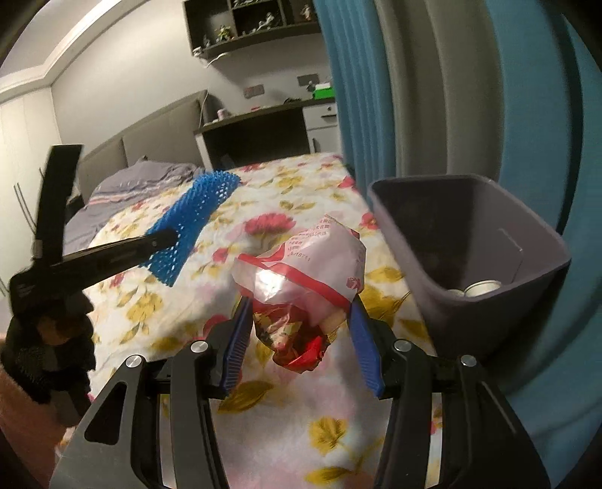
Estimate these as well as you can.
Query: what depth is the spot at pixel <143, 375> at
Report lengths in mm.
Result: Roughly 56 mm
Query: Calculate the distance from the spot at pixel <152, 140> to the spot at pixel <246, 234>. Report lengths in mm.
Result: Roughly 1914 mm
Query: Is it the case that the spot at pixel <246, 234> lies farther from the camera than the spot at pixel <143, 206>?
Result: No
